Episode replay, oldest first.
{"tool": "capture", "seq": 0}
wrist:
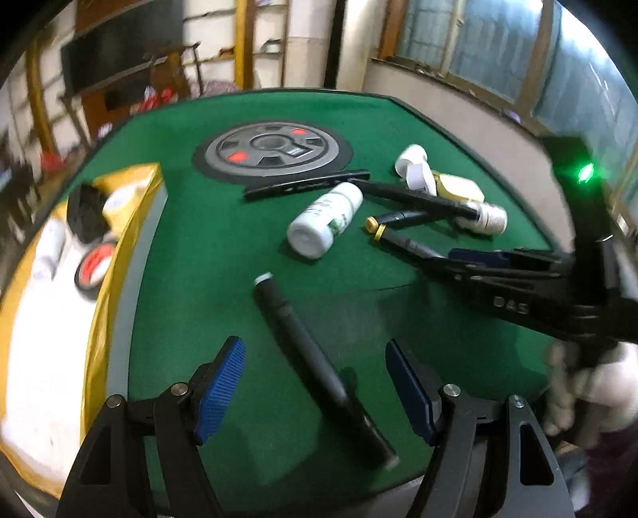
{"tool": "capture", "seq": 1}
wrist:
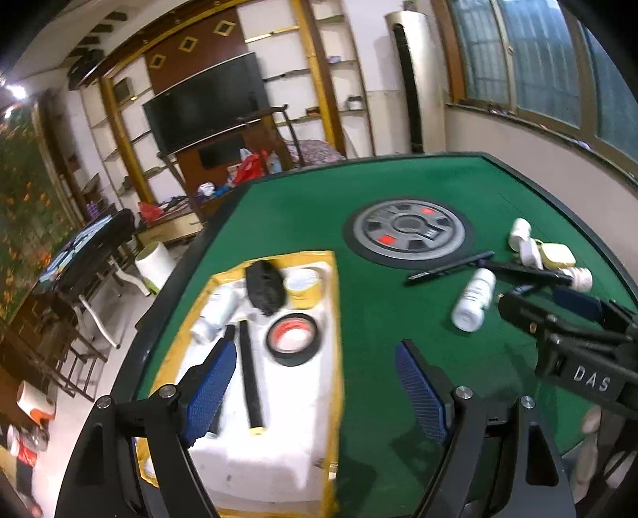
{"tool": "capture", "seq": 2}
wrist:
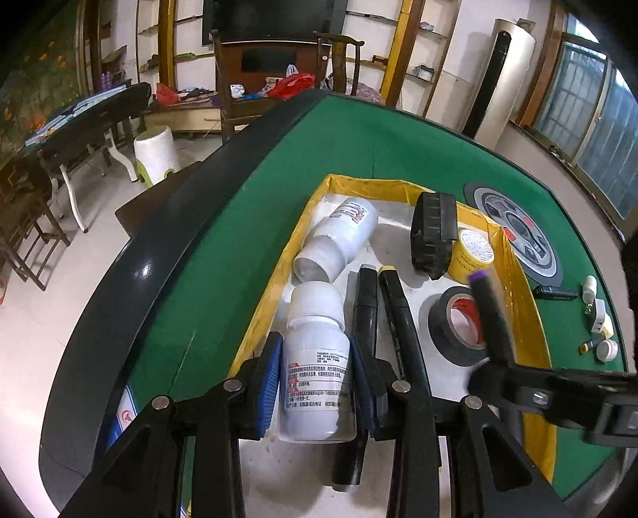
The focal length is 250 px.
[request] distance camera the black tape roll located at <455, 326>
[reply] Roughly 0.155 metres.
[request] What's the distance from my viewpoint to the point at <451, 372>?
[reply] Roughly 0.139 metres.
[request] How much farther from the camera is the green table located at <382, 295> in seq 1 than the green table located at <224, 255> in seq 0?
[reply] 0.102 metres.
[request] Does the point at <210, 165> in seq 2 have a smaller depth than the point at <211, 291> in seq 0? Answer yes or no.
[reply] No.
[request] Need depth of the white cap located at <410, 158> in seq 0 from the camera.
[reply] Roughly 0.268 metres.
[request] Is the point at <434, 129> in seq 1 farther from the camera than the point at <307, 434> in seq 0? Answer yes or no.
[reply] Yes.
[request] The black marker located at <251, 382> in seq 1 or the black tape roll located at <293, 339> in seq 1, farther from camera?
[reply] The black tape roll.
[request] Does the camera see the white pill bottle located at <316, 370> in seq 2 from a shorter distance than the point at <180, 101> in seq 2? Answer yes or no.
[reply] Yes.
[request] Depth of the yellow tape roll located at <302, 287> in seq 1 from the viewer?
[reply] Roughly 0.279 metres.
